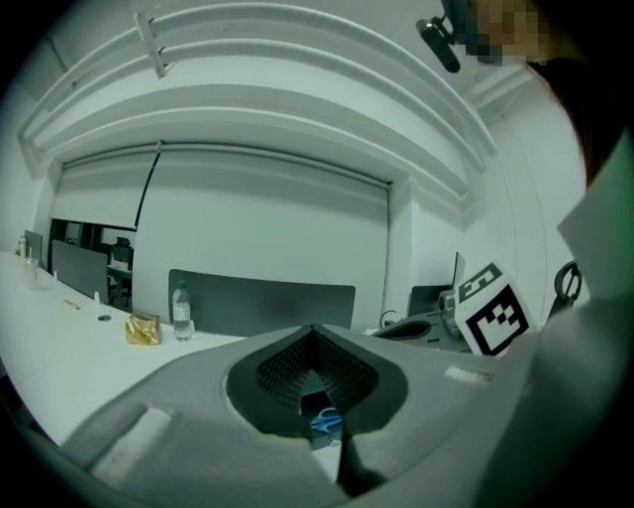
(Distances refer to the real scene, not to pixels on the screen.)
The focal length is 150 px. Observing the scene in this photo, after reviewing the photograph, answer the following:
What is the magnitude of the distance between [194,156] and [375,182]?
1322 millimetres

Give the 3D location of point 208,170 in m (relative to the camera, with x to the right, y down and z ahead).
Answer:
(-0.673, -0.518, 0.759)

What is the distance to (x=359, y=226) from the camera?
1021mm

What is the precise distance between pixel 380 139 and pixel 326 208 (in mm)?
681

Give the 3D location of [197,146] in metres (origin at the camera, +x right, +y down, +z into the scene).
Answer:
(-0.774, -0.698, 0.710)

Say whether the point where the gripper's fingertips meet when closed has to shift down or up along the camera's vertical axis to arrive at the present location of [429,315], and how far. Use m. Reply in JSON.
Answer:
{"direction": "down", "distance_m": 0.036}

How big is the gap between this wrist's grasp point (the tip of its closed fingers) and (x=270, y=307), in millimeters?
531

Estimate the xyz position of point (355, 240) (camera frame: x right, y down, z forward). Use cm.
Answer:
(27.8, -7.7, 100.5)

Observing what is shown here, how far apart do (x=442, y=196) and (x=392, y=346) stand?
65.57 inches

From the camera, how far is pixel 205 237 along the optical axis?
74.5cm

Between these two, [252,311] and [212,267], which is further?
[212,267]

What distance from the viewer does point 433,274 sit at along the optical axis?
1.02 m

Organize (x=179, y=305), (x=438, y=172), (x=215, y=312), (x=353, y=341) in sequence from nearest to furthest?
(x=353, y=341) → (x=179, y=305) → (x=215, y=312) → (x=438, y=172)

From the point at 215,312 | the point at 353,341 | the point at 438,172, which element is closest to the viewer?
the point at 353,341

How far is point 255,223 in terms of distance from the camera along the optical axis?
0.83 meters

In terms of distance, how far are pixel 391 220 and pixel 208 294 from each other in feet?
4.08

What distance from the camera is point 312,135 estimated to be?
737mm

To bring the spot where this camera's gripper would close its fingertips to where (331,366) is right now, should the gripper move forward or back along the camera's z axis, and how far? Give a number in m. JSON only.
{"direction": "back", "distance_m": 0.029}

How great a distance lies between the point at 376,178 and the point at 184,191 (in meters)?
1.36

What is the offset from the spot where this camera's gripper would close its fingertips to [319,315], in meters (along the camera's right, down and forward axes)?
(0.013, 0.227, 0.523)

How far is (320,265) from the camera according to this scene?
926mm

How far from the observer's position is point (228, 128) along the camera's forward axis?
0.66m

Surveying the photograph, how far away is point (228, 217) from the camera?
0.79 m

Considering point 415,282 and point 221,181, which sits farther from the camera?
point 415,282

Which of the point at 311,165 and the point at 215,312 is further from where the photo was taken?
the point at 311,165

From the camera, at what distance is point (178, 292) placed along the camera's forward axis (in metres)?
0.41

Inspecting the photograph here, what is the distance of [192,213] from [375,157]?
1.20 m
